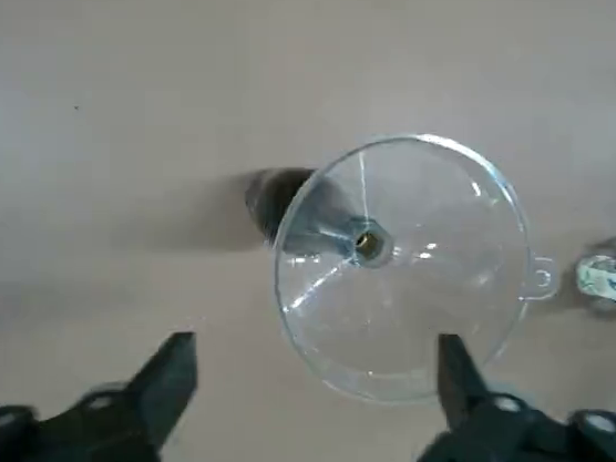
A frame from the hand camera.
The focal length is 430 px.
### You're trying to reach the funnel seen at (376,252). Move left or right? Reply in plain English.
Looks like right.

### How much more forward travel do the fingers need to be level with the funnel seen at (376,252)? Answer in millimeters. A rough figure will do. Reply in plain English.
112 mm from the fingertips.

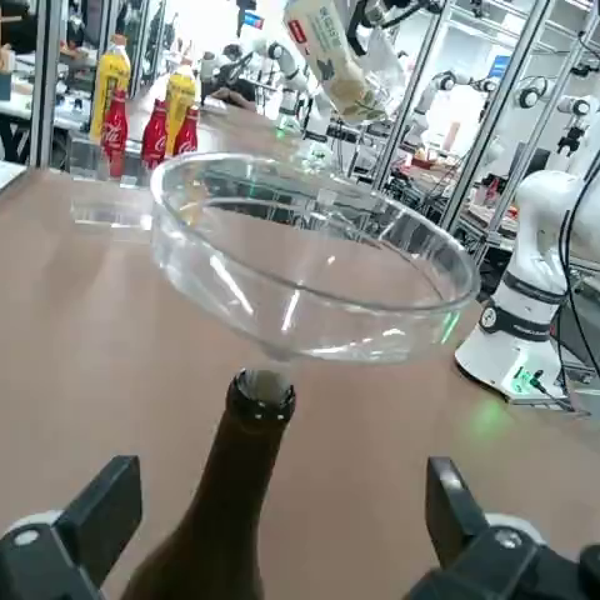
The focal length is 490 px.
### You're trying to reach the dark bottle seen at (205,561). Move left or right? Reply in plain English.
Looks like left.

### How much more forward travel do the fingers need to be level with the dark bottle seen at (205,561)? Answer in millimeters. A rough figure will do. Reply in plain English.
67 mm from the fingertips.

